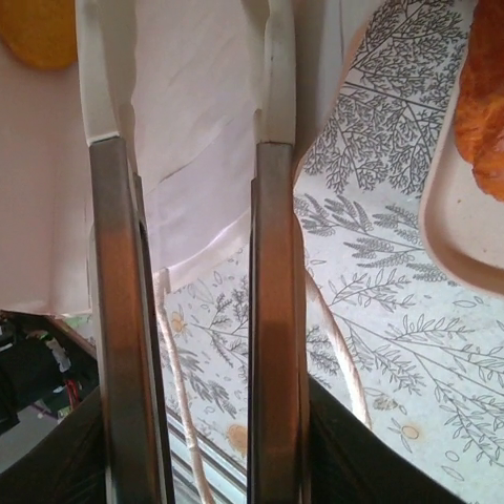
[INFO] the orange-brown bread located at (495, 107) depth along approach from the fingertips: 78 mm
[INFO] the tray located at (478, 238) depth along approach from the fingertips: 96 mm
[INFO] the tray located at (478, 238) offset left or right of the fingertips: right by 124 mm
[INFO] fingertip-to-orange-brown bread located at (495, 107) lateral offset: right by 101 mm
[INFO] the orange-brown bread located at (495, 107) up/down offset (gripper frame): up by 54 mm
